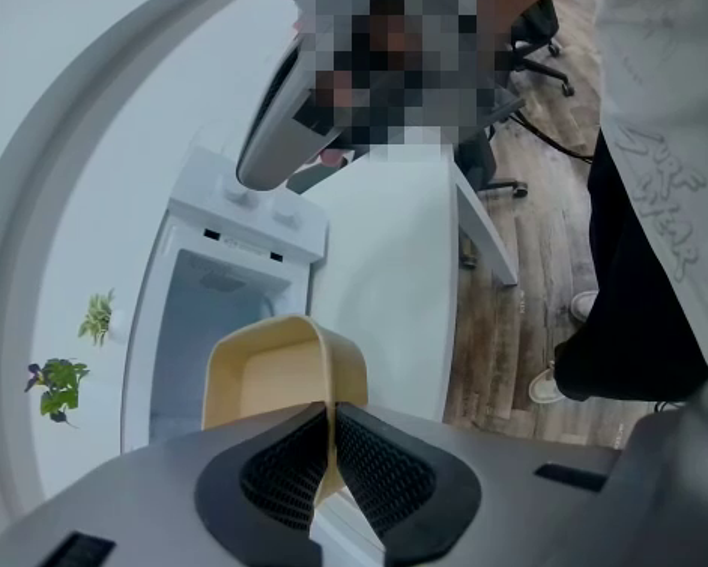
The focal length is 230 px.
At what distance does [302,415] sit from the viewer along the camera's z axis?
0.09 m

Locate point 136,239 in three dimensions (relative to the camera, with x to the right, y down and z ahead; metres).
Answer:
(-0.562, -0.119, 0.434)

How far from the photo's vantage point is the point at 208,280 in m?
0.36

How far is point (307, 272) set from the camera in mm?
379

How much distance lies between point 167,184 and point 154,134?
176 millimetres

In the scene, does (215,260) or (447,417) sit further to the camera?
(447,417)

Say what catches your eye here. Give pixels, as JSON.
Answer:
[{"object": "container", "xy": [277, 369]}]

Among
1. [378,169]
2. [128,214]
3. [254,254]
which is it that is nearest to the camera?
[254,254]

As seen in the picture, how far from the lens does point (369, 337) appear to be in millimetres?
287

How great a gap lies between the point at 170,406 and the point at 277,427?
49.9cm

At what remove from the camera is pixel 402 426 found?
0.08 m

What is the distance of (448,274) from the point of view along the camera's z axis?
0.766ft

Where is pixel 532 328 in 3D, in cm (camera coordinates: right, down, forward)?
(64.6, 15.7, 70.8)

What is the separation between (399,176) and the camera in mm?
316

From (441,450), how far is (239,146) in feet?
2.92

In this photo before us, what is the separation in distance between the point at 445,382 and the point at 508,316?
74.6cm

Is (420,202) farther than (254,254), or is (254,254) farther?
(254,254)

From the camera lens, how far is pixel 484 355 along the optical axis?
805mm
